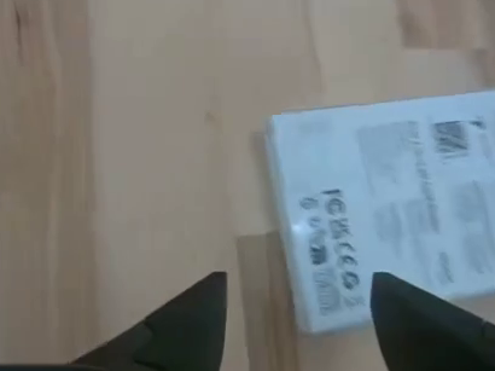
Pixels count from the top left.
The distance separating the white printed box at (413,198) from the fingertips is 77 millimetres.
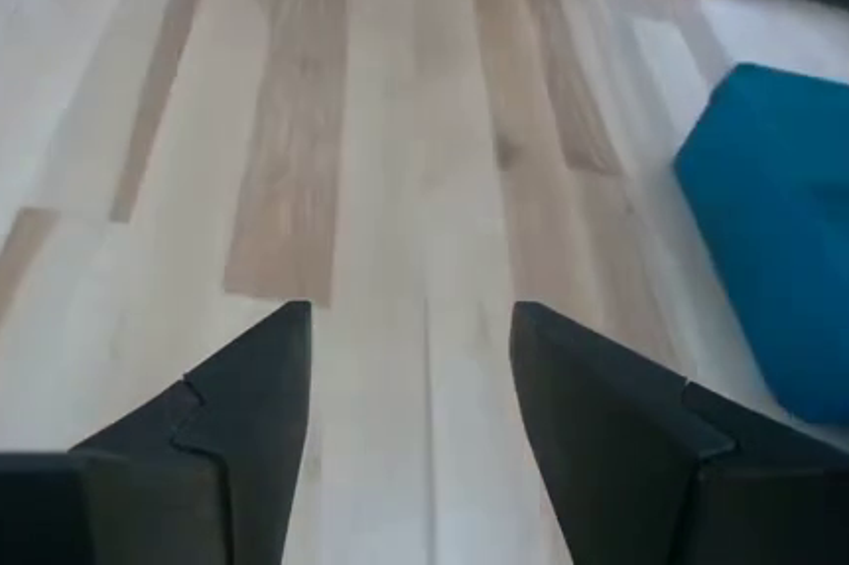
The distance separating the blue bin at (830,168) from the fingertips is 431 millimetres.
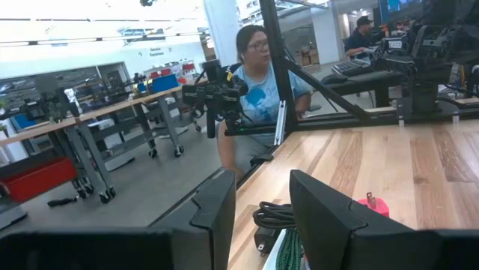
The distance separating the plug at (266,235) from the fingertips is 250 millimetres.
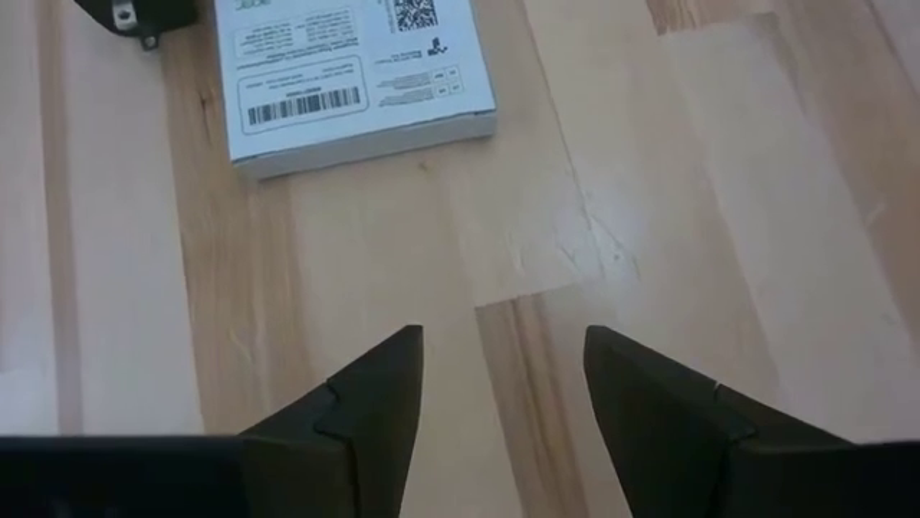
The distance separating the box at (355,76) from the fingertips is 98 millimetres.
